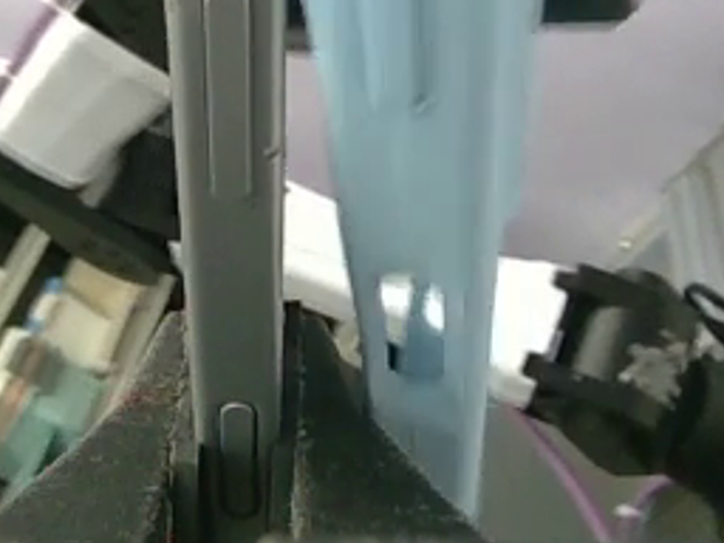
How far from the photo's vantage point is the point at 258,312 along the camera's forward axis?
0.10 m

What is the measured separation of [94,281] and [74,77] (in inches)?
95.68

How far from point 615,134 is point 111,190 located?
1.386ft

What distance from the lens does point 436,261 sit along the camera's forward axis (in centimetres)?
9.8

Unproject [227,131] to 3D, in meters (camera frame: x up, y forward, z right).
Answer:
(0.011, 0.090, -0.011)

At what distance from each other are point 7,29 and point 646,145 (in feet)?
1.59

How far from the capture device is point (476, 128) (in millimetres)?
90

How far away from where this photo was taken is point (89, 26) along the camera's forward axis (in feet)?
1.24

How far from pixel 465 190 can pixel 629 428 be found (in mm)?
470

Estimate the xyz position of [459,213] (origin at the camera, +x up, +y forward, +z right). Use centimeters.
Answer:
(0.5, 9.5, 0.8)

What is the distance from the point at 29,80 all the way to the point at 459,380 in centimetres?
38.7

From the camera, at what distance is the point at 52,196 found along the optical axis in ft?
1.80

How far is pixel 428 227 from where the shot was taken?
0.10 metres

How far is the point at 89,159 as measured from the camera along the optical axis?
0.49 m

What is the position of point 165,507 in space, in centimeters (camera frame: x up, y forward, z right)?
(-1.8, 8.7, -1.5)

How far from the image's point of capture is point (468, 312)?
103 millimetres

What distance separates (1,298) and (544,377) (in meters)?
2.28

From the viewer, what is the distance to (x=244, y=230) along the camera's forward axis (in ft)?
0.31
